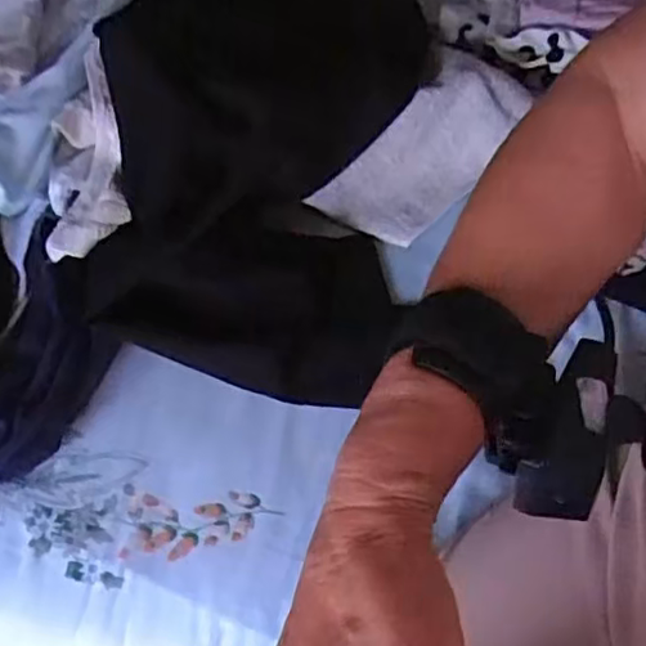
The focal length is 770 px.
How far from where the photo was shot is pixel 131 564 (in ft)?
1.666

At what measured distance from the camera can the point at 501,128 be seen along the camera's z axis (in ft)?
1.954

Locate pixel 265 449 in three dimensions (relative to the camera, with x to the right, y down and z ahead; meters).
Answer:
(-0.038, 0.090, 0.530)

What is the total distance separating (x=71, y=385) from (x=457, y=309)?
343 mm

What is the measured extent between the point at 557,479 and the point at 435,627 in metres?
0.084

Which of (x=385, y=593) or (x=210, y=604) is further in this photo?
(x=210, y=604)

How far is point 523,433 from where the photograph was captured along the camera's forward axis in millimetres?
277

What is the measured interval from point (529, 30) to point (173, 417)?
0.406 meters

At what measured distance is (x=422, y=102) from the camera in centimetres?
58.2

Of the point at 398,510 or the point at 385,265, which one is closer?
the point at 398,510

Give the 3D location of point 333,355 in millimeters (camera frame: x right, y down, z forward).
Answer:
(10, 26, 543)

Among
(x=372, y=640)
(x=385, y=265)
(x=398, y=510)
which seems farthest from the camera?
(x=385, y=265)

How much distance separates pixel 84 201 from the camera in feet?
1.804

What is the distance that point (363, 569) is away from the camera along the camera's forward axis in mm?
230

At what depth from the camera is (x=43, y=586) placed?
0.515 meters

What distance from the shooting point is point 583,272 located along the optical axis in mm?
299

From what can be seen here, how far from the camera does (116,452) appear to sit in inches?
21.31

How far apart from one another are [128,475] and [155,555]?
5.9 cm

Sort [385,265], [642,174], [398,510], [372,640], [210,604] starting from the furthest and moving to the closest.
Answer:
1. [385,265]
2. [210,604]
3. [642,174]
4. [398,510]
5. [372,640]

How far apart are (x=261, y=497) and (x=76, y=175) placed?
25.4 centimetres

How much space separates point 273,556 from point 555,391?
28.3cm

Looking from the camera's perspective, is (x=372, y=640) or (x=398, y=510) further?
(x=398, y=510)

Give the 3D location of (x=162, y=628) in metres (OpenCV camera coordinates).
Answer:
(-0.106, 0.206, 0.502)
